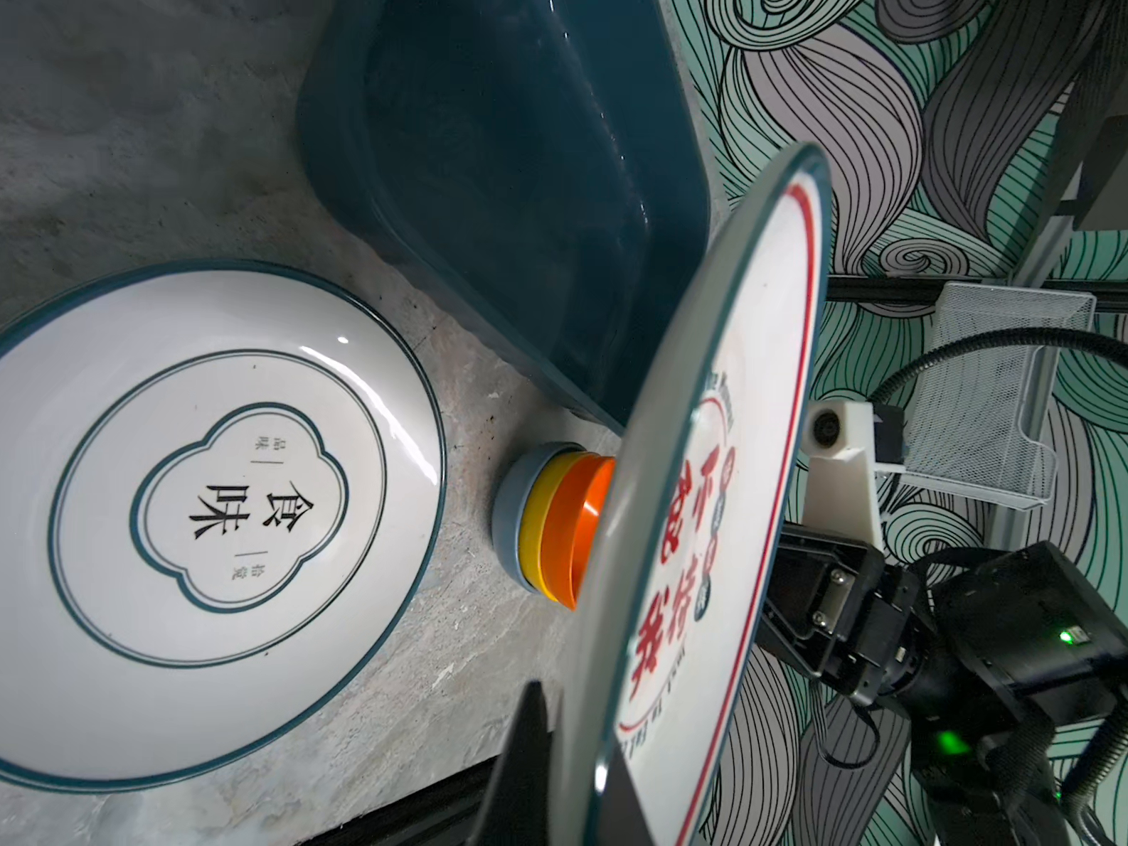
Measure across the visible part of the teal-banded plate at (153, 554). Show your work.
Physical span ≈ 18.2 cm
Opposite edges: (163, 266), (163, 782)
Apparent span = 782 - 266 = 516 px
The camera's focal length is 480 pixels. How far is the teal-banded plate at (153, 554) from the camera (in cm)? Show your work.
Depth = focal length × physical span / apparent span = 480 × 18.2 / 516 = 16.9 cm
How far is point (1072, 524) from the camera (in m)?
0.627
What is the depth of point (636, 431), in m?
0.068
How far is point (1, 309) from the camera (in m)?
0.157
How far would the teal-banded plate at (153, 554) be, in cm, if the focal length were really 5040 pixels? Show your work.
Depth = focal length × physical span / apparent span = 5040 × 18.2 / 516 = 177.8 cm
